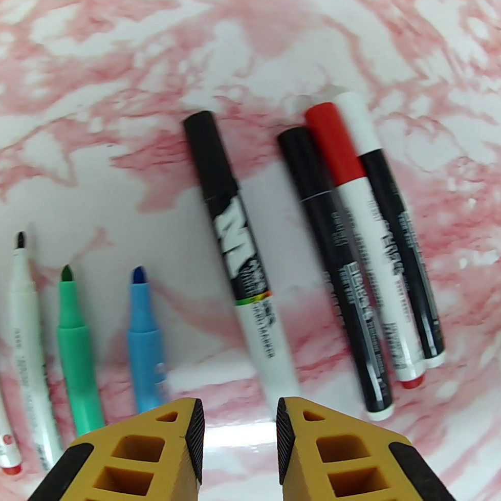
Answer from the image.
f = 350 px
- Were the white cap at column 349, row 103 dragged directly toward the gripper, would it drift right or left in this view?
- Left.
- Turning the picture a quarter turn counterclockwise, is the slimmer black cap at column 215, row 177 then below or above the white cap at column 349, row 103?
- Below.
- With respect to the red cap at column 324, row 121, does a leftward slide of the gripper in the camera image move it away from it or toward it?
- Away from it.
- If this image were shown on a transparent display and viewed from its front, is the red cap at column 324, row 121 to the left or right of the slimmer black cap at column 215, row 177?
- Right.
